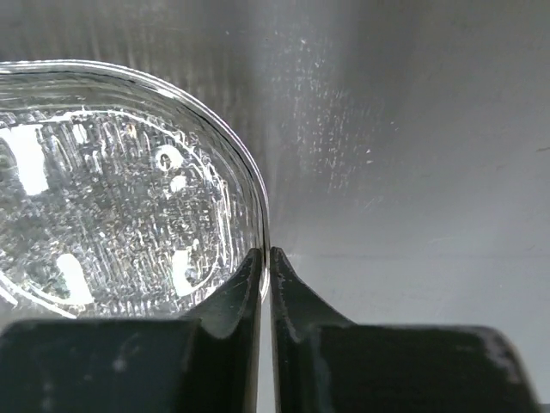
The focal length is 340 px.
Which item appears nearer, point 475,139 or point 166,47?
point 166,47

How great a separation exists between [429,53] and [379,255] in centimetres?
10.1

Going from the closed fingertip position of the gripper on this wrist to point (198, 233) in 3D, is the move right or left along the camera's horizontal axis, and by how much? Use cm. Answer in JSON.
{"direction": "left", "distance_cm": 3.2}

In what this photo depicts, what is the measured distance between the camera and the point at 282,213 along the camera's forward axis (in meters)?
0.161

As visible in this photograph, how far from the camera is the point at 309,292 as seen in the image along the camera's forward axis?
0.314ft

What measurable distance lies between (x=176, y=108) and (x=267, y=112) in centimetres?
3.5

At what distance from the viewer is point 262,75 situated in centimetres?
12.4

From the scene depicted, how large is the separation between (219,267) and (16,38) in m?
0.119

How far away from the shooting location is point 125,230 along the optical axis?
6.06 inches

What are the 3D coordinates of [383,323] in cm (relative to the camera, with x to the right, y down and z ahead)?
(7.1, 7.4, 21.8)

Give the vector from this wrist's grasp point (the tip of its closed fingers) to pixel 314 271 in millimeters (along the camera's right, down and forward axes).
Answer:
(25, 14, 36)

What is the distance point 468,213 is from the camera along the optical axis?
171 mm

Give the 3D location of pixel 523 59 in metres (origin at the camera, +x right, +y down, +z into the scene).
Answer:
(0.097, -0.058, 0.129)

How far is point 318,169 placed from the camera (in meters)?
0.149

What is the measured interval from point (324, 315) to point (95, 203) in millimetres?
115

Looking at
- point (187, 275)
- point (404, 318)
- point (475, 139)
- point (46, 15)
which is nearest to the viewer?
point (46, 15)

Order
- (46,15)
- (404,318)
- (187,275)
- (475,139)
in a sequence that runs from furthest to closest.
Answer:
1. (404,318)
2. (187,275)
3. (475,139)
4. (46,15)

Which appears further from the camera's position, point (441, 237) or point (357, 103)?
point (441, 237)

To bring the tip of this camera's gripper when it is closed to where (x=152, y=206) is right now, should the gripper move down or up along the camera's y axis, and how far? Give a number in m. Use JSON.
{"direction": "up", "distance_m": 0.021}

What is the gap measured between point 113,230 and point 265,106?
0.089 metres

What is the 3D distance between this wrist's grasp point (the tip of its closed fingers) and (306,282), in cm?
5.0

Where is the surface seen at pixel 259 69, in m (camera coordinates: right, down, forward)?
(-0.005, -0.051, 0.123)

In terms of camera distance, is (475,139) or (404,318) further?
(404,318)

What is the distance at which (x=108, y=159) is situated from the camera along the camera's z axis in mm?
135

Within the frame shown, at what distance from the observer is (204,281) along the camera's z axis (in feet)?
0.571

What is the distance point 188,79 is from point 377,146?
8.2 centimetres

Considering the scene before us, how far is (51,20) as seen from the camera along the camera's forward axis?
0.357 ft
